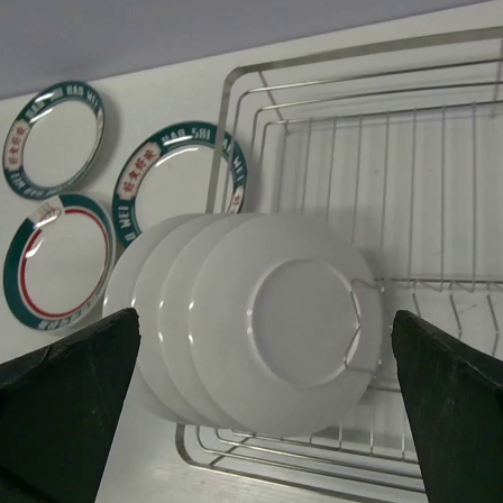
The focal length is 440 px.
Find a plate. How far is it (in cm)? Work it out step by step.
Position in the image: (52, 144)
Endpoints: (21, 194), (87, 84)
Size in pixels = sqrt((87 - 21)^2 + (194 - 84)^2) = 128 px
Real size: about 19.8 cm
Distance = focal length * real size / size in pixels = 440 * 19.8 / 128 = 68.1 cm
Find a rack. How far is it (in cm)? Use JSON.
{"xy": [423, 155], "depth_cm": 48.4}
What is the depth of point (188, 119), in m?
0.612
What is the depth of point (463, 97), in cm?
48.4
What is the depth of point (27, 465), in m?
0.085
